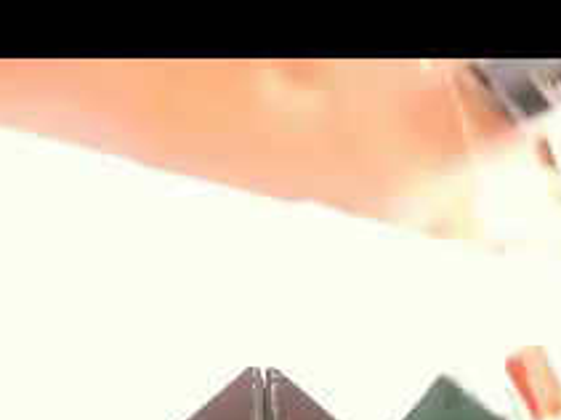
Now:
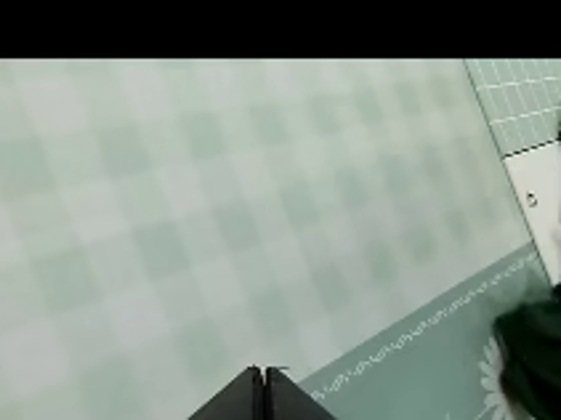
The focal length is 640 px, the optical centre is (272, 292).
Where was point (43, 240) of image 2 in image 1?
out of view
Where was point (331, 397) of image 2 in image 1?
out of view
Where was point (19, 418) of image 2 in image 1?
out of view
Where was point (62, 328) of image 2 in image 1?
out of view
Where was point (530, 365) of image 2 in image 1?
out of view
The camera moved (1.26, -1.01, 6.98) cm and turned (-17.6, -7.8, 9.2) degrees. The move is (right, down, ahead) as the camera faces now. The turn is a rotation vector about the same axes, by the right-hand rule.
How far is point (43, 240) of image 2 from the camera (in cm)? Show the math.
Match in image 1: out of view, so can't triangulate
Estimated depth ≈ 41.2 cm
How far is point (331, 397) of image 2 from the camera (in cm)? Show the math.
Match in image 1: out of view, so can't triangulate
Estimated depth ≈ 53.9 cm
